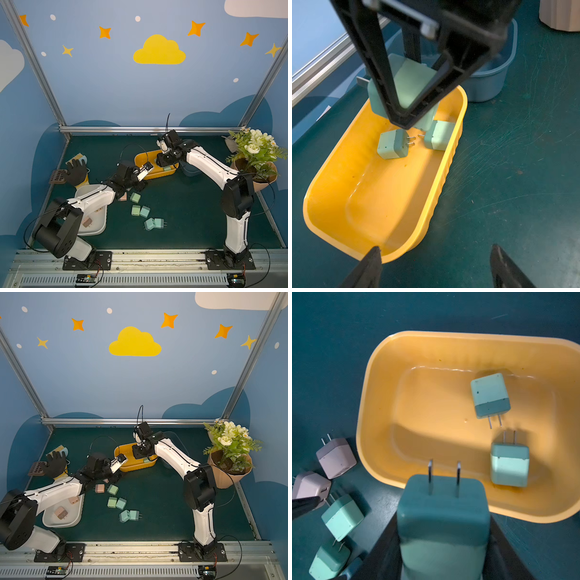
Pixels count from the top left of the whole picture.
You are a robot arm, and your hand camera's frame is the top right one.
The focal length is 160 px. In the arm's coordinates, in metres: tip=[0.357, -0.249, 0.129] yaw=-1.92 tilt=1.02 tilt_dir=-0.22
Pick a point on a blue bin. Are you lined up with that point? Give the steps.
Blue bin: at (489, 82)
Spot straight below the gripper: (456, 250)
Offset right in the picture ~ 0.070 m
Offset up in the picture ~ 0.206 m
Picture right, in the arm's axes = (cos(yaw), sin(yaw)) = (cos(-1.92), sin(-1.92)) = (-0.342, -0.940)
Picture up, in the arm's axes = (-sin(yaw), cos(yaw)) = (0.940, -0.342)
Move = offset right * picture right + offset up * picture up = 0.070 * (-0.342, -0.940) + 0.206 * (0.940, -0.342) = (0.170, -0.136) m
New position = tip + move = (0.357, -0.249) + (0.170, -0.136) = (0.527, -0.385) m
Length of the move = sqrt(0.170**2 + (-0.136)**2) = 0.218 m
Lined up (within 0.02 m)? 0.218 >= 0.02, so no
